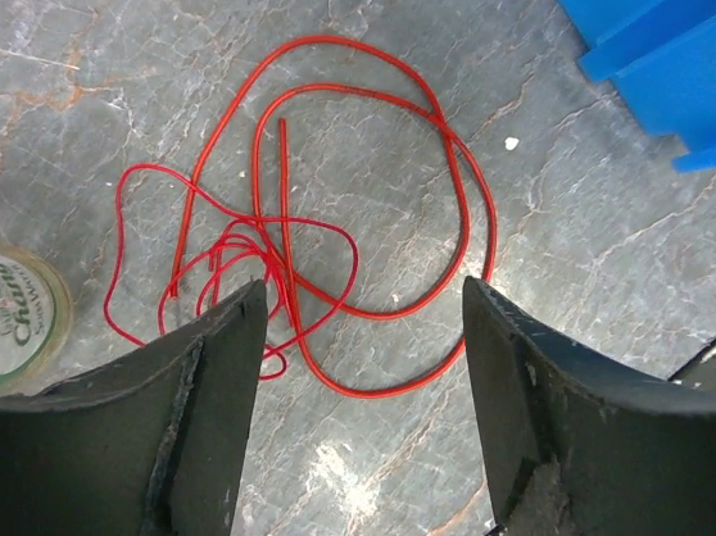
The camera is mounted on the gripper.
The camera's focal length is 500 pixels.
The bottle within 70 mm of the fingers' ends? Yes or no?
=> No.
